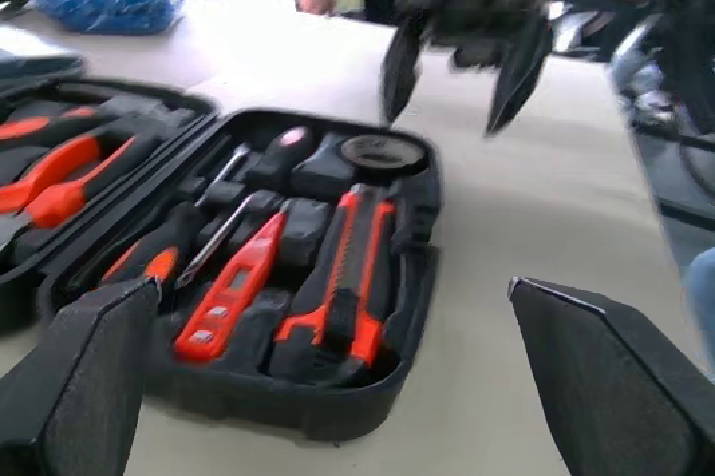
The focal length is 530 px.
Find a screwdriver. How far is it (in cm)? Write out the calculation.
Pixel: (338, 312)
Edge pixels: (309, 274), (386, 310)
Size in pixels = √((386 − 309)² + (310 − 274)²) = 85 px
Physical size ≈ 3.6 cm
Depth = focal length × physical size / size in pixels = 530 × 3.6 / 85 = 22.4 cm
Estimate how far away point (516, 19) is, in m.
0.28
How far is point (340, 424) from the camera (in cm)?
17.8
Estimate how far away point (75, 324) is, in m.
0.07
